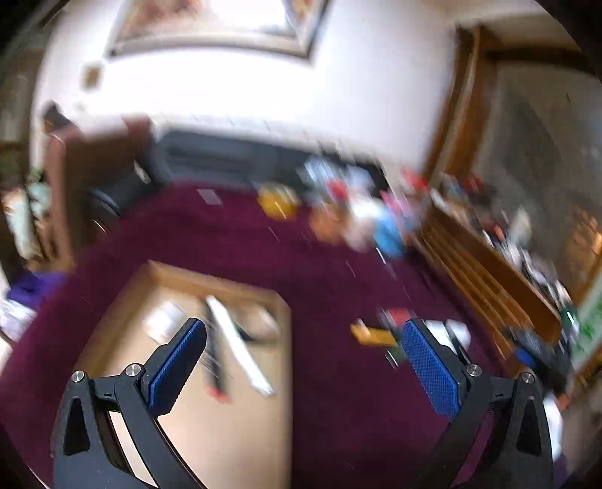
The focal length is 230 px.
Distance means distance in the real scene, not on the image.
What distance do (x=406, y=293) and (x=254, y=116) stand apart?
1603 mm

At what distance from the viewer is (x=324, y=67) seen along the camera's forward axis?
1.292 m

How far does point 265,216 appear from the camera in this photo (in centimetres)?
60.9

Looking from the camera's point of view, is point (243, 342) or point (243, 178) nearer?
point (243, 342)

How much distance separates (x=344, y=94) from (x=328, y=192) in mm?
1397

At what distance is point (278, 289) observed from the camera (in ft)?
1.261

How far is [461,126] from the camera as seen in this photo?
3.684 feet

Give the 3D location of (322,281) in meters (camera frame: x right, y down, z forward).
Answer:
(0.038, 0.052, 0.432)

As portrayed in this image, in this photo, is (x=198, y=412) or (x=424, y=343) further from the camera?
(x=198, y=412)

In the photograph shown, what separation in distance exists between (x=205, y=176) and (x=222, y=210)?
3.389ft

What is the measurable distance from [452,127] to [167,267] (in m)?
1.876

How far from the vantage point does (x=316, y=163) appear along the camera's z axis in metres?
1.470

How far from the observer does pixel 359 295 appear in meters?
0.429

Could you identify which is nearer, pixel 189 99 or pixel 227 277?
pixel 227 277

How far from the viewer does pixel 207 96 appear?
1323 mm

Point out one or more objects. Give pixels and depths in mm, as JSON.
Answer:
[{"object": "shallow cardboard box", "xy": [226, 433], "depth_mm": 168}, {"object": "maroon cloth", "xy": [331, 376], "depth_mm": 265}, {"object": "small orange block", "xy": [373, 335], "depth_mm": 337}, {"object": "long white stick", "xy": [241, 346], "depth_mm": 253}]

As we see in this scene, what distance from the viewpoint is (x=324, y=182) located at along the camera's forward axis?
1437 mm

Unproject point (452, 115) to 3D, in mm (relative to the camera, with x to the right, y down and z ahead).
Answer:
(1143, -1054, 1233)
